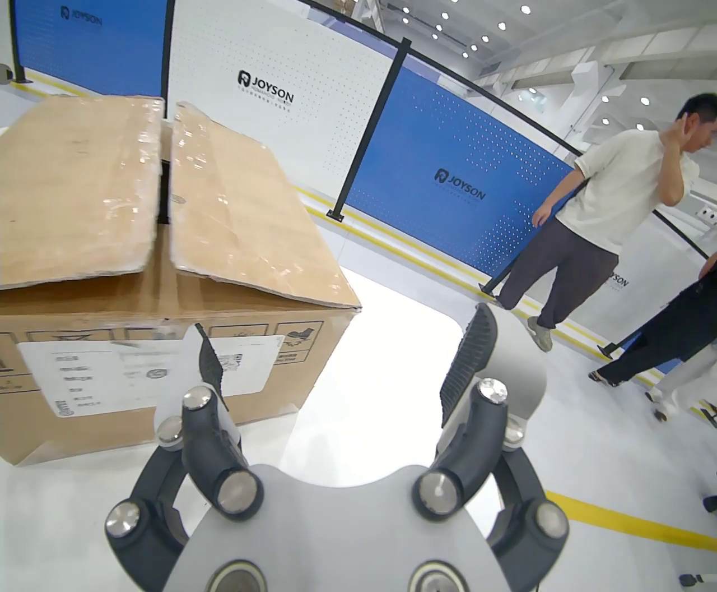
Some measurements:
**What depth does the camera see the white label at 139,375 at? I need it in cm.**
15.3 centimeters

**Estimate how far from the lens point 490,278 is. I need it in cm.**
236.5 centimeters

**Estimate the distance between the camera and point 632,453. I need it in cm.**
148.5 centimeters

**Now find how far the white label at 139,375 is from point 187,259. I need it in cm.**
7.8 centimeters

**How much deeper does point 401,126 sit in the image than point 561,578? I need it in cm.**
98.9 centimeters

**please estimate depth for point 386,221
I need it in cm.**
221.8 centimeters

